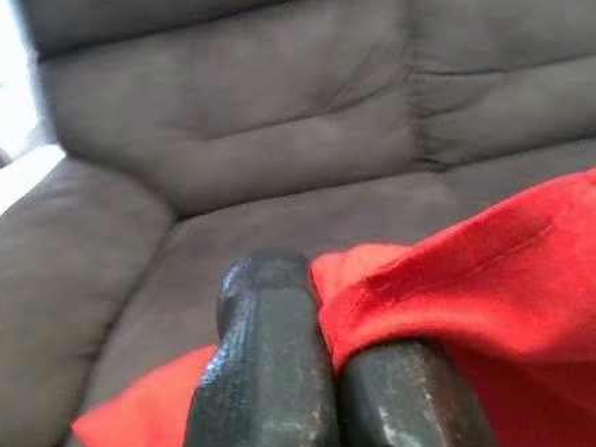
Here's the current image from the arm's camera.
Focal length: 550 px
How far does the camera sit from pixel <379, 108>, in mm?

Approximately 890 millimeters.

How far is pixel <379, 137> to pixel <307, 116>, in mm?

Approximately 120 millimeters.

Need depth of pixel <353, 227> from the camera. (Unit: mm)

Approximately 765 millimeters.

